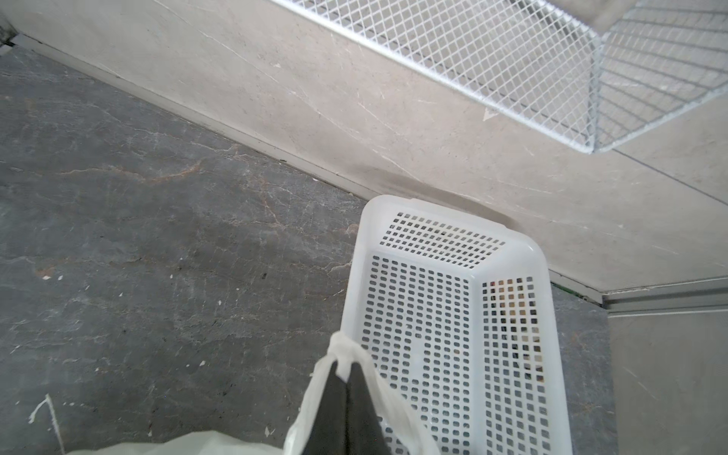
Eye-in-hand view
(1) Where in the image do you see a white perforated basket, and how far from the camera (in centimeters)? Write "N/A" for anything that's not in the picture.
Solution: (453, 314), 39.8 centimetres
